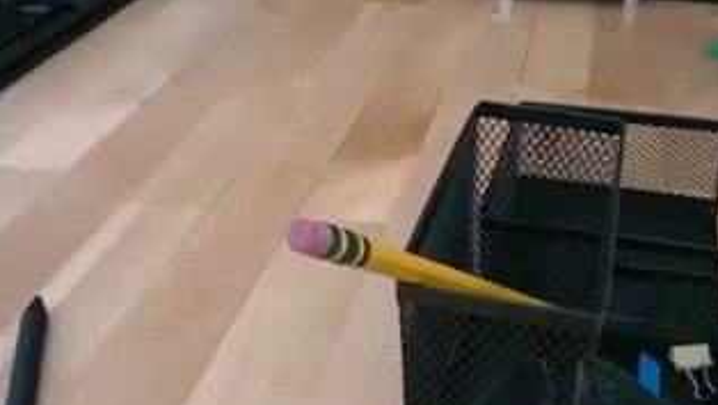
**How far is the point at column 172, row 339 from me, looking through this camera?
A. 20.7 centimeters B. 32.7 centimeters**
B

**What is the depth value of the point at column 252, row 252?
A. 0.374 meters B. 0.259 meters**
A

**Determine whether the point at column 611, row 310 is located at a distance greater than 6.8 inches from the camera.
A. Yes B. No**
A

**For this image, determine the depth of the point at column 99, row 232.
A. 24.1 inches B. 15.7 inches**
B

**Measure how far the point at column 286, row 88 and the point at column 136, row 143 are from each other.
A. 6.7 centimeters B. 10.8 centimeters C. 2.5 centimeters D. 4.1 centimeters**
B

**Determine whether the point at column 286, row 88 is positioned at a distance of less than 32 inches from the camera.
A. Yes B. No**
A

